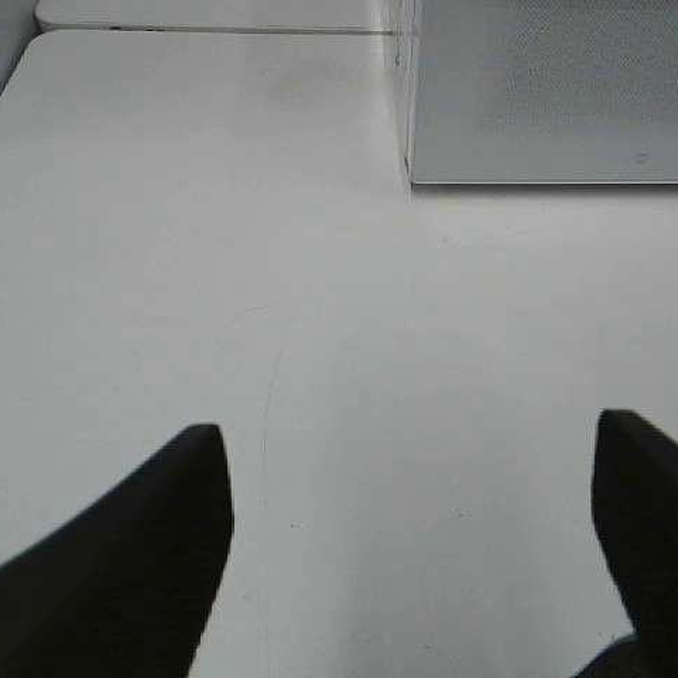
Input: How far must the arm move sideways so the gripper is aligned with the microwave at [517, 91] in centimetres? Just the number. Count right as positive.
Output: 8.1
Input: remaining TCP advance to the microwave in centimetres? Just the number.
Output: 41.9
